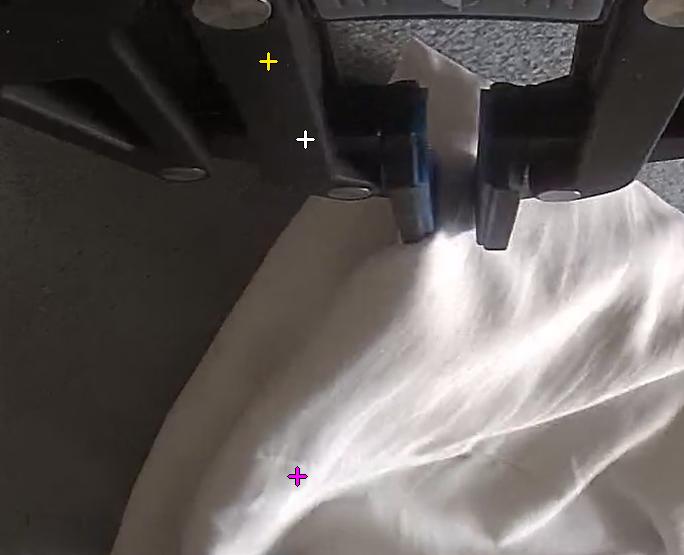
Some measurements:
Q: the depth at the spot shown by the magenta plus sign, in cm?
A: around 16.7 centimeters
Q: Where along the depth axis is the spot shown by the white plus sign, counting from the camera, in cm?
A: around 8.9 centimeters
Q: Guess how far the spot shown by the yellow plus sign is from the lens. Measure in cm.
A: around 7.3 centimeters
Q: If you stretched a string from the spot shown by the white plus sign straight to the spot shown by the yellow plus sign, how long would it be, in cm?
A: around 1.7 centimeters
